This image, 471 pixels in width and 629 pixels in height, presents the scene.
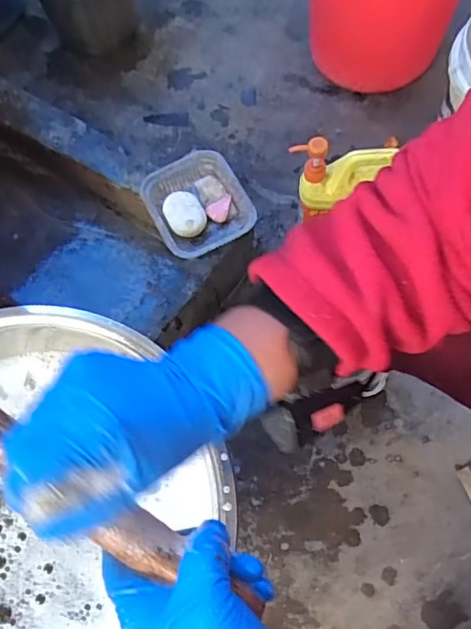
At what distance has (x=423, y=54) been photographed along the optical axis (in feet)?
3.561

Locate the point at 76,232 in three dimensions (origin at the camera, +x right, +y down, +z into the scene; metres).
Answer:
(-0.300, -0.143, 1.012)

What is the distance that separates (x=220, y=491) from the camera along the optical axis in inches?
17.37

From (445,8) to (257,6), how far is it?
0.483m

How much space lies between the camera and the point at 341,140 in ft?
3.635

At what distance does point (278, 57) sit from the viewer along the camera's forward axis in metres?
1.238

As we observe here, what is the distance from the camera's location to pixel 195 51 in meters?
1.246

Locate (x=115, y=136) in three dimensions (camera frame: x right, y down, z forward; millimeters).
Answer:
(-251, -355, 1149)

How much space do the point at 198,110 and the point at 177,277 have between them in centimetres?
48.8

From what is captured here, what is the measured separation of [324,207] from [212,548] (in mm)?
661

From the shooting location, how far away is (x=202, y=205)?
86.8 cm

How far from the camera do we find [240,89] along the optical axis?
3.908 feet

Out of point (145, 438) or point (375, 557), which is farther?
point (375, 557)

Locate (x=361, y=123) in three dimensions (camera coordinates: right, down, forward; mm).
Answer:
(253, -371, 1124)

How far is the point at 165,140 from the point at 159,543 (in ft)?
3.198

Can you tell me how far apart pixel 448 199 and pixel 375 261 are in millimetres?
50

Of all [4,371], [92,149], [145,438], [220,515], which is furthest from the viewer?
[92,149]

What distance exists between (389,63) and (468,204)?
2.998ft

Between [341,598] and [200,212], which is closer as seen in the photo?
[341,598]

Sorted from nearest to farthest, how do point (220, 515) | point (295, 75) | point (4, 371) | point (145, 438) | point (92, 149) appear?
point (145, 438) < point (220, 515) < point (4, 371) < point (92, 149) < point (295, 75)

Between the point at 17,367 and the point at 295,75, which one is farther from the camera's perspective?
the point at 295,75

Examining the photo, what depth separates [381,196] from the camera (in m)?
0.339

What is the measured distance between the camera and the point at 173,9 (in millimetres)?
1294
